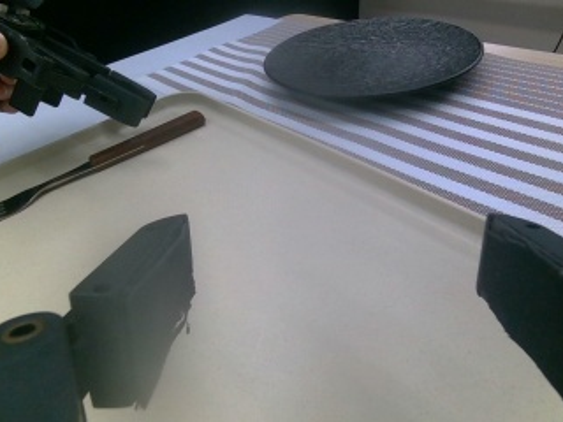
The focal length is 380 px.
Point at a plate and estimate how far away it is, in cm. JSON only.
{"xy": [373, 55], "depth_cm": 39.9}
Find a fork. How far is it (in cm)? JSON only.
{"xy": [60, 180], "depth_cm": 28.5}
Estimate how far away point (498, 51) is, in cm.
43.7
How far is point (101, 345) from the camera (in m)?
0.064
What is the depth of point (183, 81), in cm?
42.5
